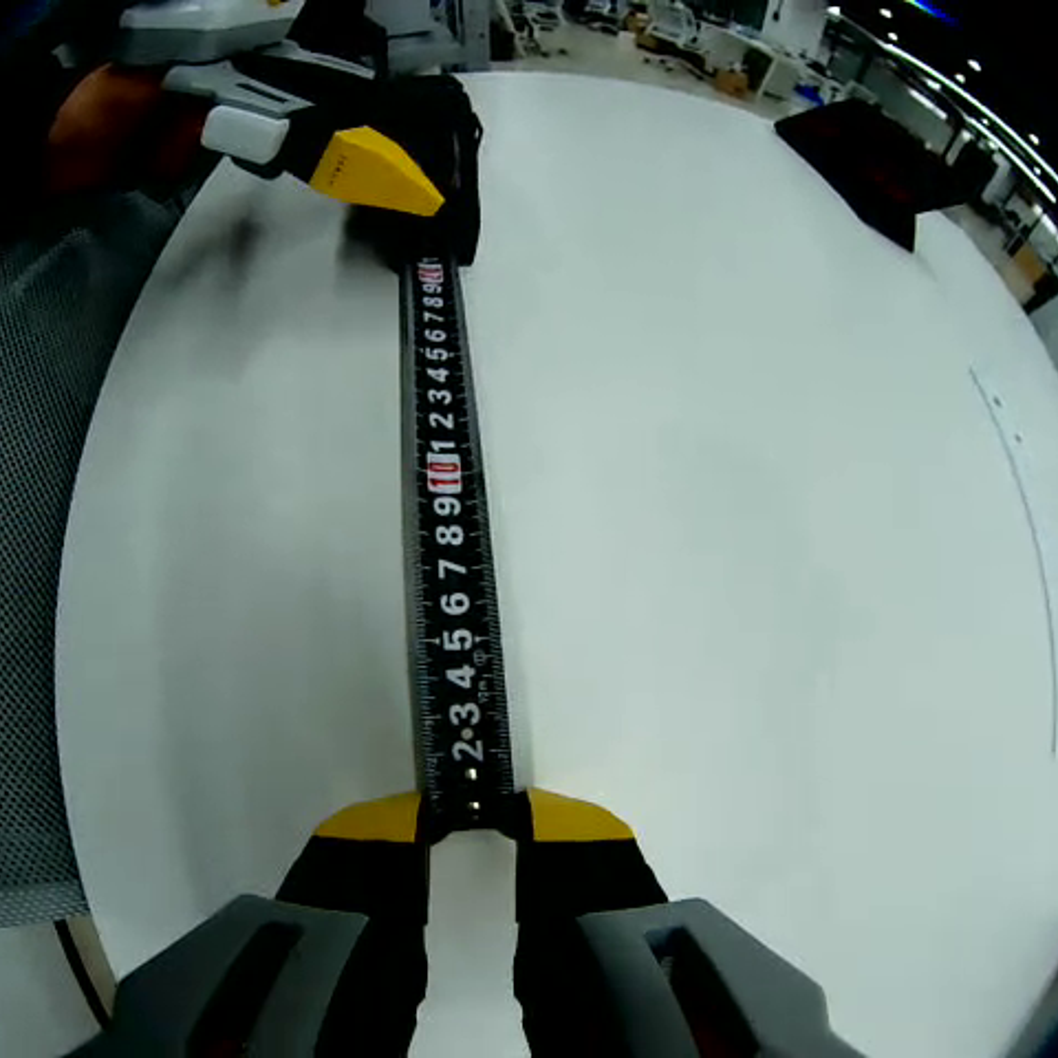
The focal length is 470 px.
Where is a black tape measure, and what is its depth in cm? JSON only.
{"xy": [457, 651], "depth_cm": 11.7}
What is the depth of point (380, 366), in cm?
16.4
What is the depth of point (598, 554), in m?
0.14
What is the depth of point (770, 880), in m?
0.11
